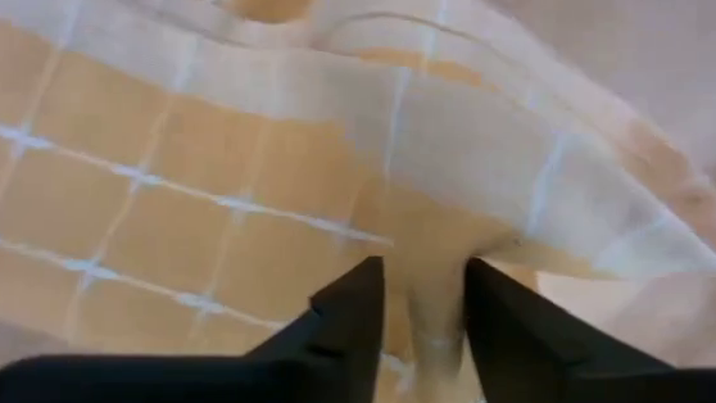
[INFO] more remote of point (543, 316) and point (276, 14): point (276, 14)
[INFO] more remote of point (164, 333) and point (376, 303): point (164, 333)
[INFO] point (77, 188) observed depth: 5.0 in
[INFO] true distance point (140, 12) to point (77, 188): 2.3 in
